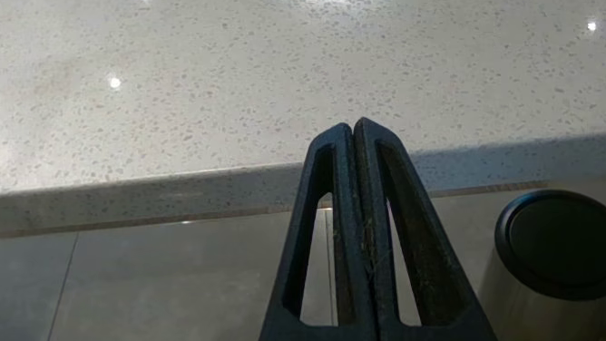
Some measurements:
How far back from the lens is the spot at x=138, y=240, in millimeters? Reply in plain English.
The depth of the spot at x=138, y=240 is 1337 millimeters.
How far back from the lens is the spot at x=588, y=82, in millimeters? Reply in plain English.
The depth of the spot at x=588, y=82 is 358 millimeters.
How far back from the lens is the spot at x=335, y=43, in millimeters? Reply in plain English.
The depth of the spot at x=335, y=43 is 414 millimeters.
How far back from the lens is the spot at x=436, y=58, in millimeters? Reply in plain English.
The depth of the spot at x=436, y=58 is 389 millimeters.
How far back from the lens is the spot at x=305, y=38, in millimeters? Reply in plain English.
The depth of the spot at x=305, y=38 is 422 millimeters.
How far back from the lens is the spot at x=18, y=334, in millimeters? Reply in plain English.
The depth of the spot at x=18, y=334 is 1216 millimeters.
